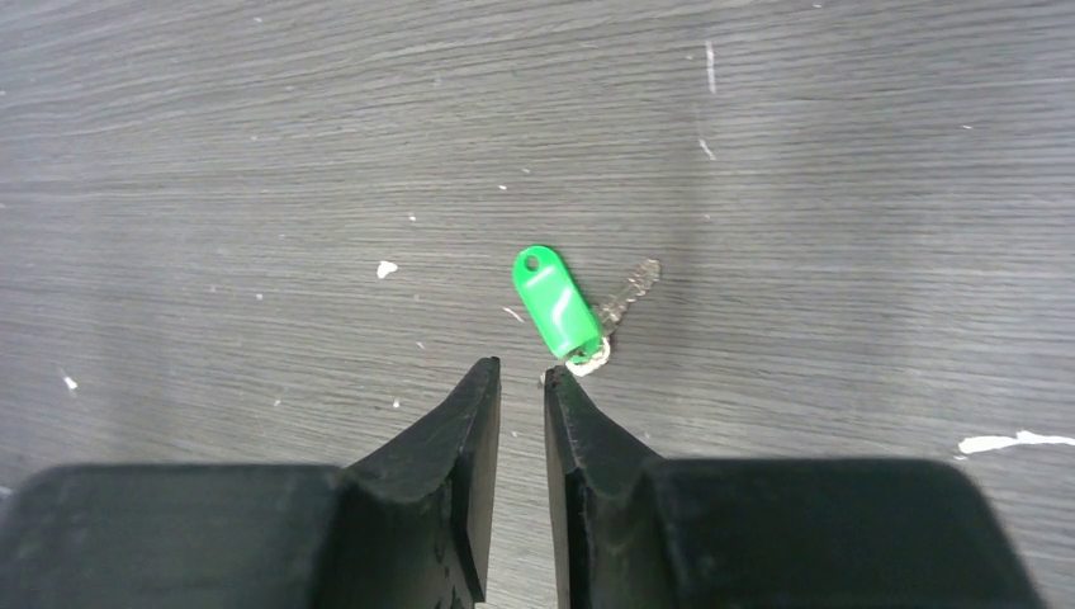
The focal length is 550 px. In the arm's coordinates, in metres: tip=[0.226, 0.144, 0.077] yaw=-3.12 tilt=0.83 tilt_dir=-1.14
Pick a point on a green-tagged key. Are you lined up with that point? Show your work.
Green-tagged key: pixel (569, 326)
Spot straight below the gripper: (589, 339)
Offset right in the image ≈ -0.007 m
Offset up in the image ≈ 0.005 m
Image right, in the arm's axes = (cos(yaw), sin(yaw)) = (cos(-3.12), sin(-3.12)) = (-1.000, -0.022)
Image up, in the arm's axes = (-sin(yaw), cos(yaw)) = (0.022, -1.000)
Move = offset right · image right + offset up · image up = -0.007 · (-1.000, -0.022) + 0.005 · (0.022, -1.000) = (0.007, -0.005) m
New position = tip + move = (0.226, 0.144) + (0.007, -0.005) = (0.233, 0.139) m
Length of the move = √(0.007² + (-0.005)²) = 0.009 m
Lined up (within 0.02 m)? 0.009 < 0.02, so yes
